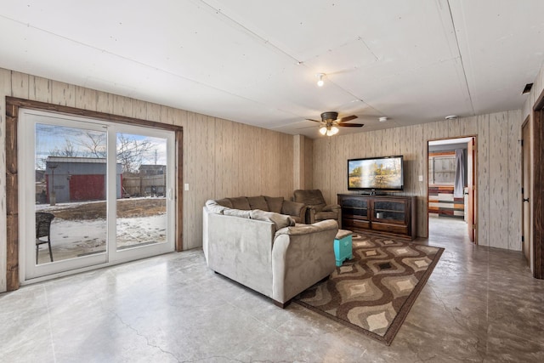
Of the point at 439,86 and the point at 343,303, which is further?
the point at 439,86

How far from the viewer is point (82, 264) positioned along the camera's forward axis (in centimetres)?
331

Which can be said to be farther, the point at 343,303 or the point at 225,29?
the point at 343,303

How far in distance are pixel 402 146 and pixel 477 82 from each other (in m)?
2.58

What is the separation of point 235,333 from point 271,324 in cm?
33

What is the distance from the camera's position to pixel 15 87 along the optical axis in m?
2.76

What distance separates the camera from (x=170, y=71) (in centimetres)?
279

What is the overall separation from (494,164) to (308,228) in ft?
14.3

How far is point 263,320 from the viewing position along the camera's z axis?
2154mm

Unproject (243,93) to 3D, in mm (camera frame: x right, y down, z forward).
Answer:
(-420, -1292, 3504)

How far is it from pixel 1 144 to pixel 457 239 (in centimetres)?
759

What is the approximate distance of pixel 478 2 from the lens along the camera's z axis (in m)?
1.69

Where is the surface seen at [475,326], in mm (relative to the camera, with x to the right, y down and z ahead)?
(1752, 1251, 2043)

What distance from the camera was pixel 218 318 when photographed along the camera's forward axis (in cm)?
220

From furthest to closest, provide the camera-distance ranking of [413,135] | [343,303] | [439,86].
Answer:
[413,135]
[439,86]
[343,303]

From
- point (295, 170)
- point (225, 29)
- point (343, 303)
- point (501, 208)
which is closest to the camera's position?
point (225, 29)

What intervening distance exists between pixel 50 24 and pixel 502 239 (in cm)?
702

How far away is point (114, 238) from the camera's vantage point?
11.7ft

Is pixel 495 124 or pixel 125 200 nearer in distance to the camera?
pixel 125 200

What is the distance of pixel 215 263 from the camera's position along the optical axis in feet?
10.4

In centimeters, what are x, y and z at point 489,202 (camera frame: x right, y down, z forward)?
(417, 41, 456)

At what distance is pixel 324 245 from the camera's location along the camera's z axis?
277 centimetres

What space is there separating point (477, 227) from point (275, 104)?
15.0 feet
